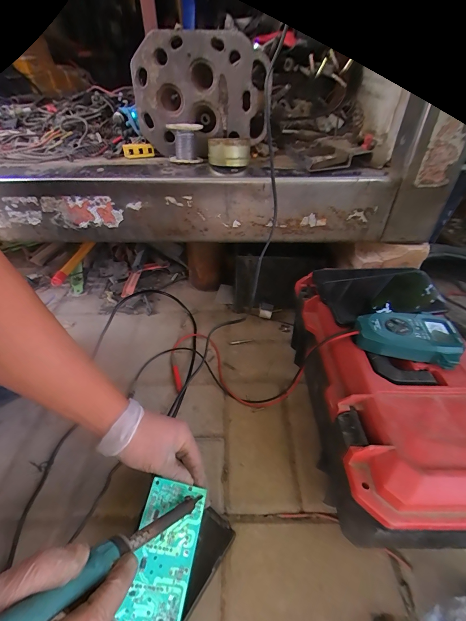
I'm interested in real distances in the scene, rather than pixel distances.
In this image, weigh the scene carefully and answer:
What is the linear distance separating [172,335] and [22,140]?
467 millimetres

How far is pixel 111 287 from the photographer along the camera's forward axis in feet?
2.423

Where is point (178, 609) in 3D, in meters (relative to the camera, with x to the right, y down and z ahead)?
(-0.052, 0.287, 0.277)

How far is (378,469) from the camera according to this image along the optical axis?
0.254m

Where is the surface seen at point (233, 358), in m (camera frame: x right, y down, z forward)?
(0.002, 0.093, 0.563)

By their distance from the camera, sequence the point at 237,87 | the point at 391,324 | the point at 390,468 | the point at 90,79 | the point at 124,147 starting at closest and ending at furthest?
the point at 390,468 → the point at 391,324 → the point at 237,87 → the point at 124,147 → the point at 90,79

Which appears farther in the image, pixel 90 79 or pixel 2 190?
pixel 90 79

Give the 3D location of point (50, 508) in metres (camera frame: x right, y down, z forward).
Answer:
(-0.235, 0.256, 0.374)

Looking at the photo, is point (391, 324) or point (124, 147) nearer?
point (391, 324)

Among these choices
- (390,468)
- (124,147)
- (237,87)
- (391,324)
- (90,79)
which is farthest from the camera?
(90,79)

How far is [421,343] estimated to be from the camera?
0.317 metres

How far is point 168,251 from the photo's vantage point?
0.773 meters

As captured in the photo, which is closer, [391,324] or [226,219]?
[391,324]

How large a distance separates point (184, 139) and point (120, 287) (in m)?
0.420

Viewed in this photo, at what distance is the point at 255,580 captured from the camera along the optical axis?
12.85 inches

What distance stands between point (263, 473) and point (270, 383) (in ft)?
0.487

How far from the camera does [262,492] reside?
385 millimetres

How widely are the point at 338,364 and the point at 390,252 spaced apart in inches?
10.38

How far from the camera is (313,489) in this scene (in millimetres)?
386

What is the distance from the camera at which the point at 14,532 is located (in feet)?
1.168

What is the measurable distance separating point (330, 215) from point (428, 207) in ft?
0.612

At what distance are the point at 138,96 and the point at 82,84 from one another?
3.165 ft

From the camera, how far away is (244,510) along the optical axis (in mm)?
371
